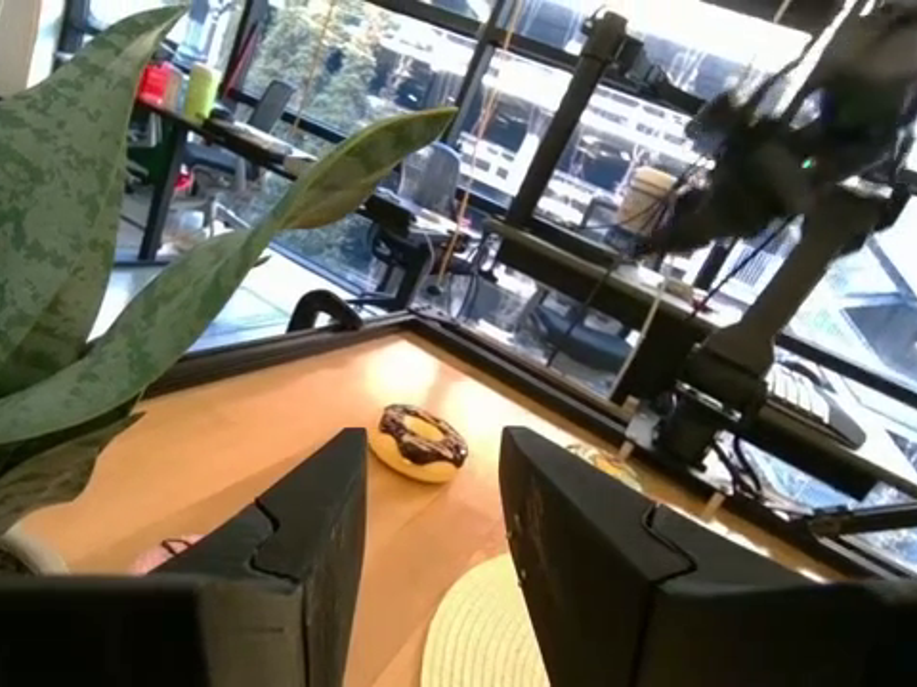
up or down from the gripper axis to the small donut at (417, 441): down
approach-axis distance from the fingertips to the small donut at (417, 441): 13 in
